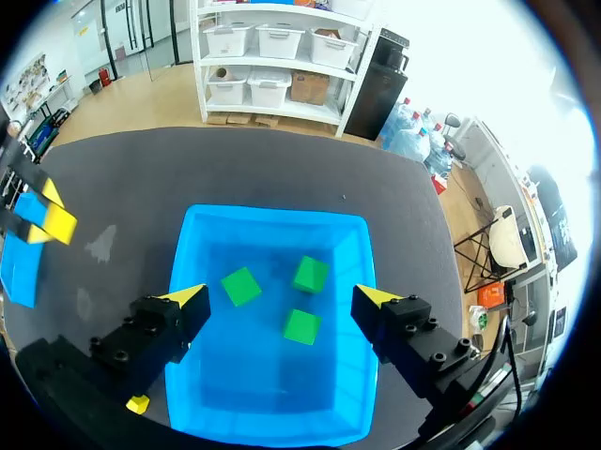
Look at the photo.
**Need to know the nearer one: the green cubes at (300, 326) or point (297, 65).**
Going with the green cubes at (300, 326).

